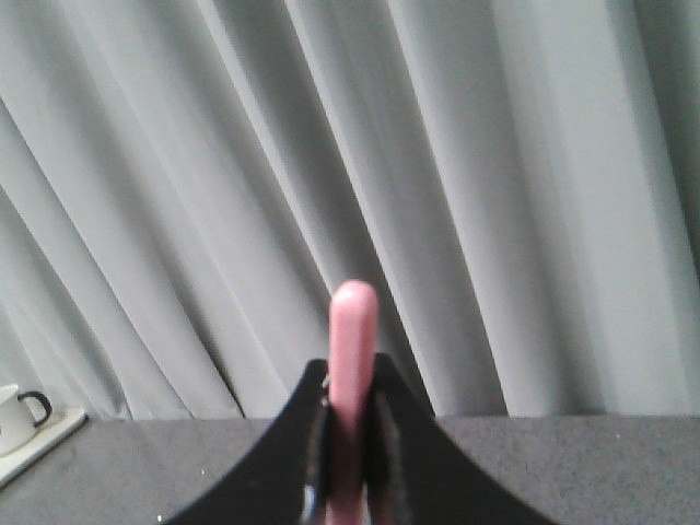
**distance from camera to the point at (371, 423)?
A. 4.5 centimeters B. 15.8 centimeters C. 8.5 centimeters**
C.

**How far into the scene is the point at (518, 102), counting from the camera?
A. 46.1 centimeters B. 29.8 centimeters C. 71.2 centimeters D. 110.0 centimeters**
A.

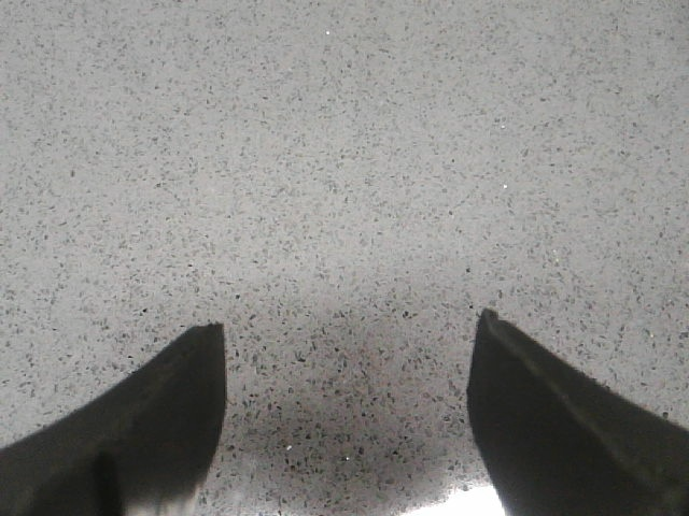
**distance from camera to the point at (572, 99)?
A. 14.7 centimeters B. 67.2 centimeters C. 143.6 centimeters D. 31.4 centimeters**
D.

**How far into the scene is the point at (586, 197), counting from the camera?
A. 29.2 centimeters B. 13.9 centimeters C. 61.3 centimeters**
A.

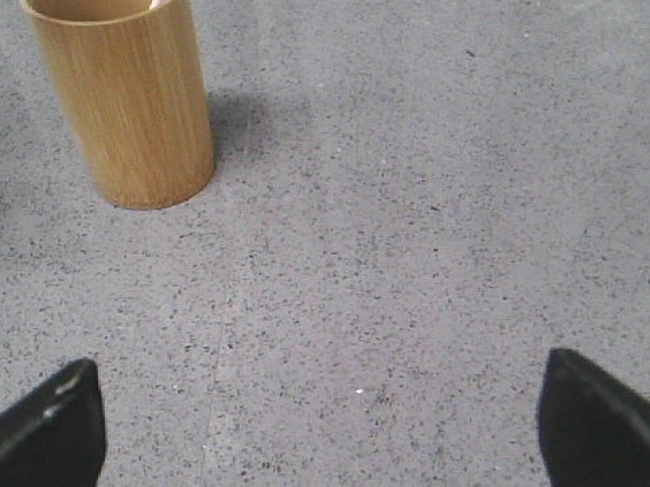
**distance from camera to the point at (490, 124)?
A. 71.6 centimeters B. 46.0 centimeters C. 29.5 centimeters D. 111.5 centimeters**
B.

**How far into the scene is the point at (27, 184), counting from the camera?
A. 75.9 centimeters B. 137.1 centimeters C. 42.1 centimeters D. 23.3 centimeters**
C.

